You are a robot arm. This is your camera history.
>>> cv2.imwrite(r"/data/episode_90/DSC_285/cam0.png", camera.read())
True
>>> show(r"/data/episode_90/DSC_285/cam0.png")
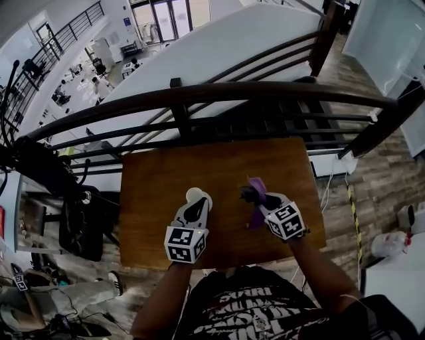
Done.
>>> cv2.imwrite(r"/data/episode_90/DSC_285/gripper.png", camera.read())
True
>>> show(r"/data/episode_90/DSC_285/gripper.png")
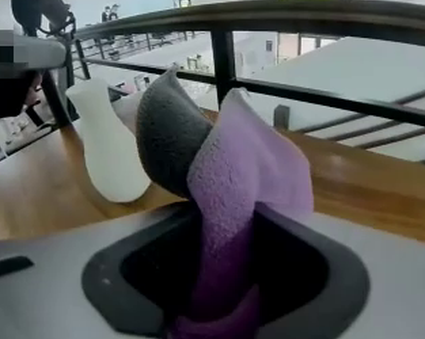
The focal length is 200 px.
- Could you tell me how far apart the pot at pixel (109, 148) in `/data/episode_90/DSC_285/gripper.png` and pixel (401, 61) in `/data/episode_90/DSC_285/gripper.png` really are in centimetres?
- about 206.4 centimeters
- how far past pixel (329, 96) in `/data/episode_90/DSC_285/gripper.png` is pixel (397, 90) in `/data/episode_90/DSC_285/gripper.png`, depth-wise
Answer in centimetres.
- about 83.5 centimeters
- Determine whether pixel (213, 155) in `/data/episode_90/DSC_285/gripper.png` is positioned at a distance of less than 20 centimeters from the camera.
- yes
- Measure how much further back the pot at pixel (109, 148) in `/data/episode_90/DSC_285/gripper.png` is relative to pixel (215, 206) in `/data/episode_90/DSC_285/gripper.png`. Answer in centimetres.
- about 18.8 centimeters
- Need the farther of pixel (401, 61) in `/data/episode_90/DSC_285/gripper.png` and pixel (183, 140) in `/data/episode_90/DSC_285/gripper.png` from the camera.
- pixel (401, 61) in `/data/episode_90/DSC_285/gripper.png`
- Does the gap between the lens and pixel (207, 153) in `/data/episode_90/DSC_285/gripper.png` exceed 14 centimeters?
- no
